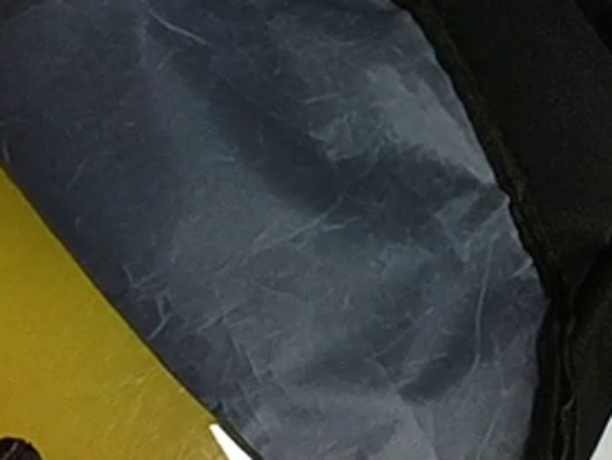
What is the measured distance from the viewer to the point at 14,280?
0.238m

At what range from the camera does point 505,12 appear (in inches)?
10.59

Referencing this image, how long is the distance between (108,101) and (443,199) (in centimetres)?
11.6

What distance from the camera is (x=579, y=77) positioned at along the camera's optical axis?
280mm

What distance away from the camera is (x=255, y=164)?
23.3 centimetres

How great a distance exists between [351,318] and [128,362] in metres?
0.077

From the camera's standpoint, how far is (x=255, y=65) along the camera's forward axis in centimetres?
23.1

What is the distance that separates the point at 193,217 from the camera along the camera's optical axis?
0.225 m

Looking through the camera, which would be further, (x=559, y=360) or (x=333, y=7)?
(x=559, y=360)

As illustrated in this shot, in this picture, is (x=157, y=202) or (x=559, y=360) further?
(x=559, y=360)

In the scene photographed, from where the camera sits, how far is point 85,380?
247mm

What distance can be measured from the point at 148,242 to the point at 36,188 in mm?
37

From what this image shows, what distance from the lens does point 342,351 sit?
244 mm

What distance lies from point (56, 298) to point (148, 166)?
6.0 cm

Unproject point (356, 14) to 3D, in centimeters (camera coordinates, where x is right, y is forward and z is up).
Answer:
(1.6, 24.2, 7.1)

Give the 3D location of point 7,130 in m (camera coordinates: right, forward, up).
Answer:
(-0.089, 0.214, 0.027)
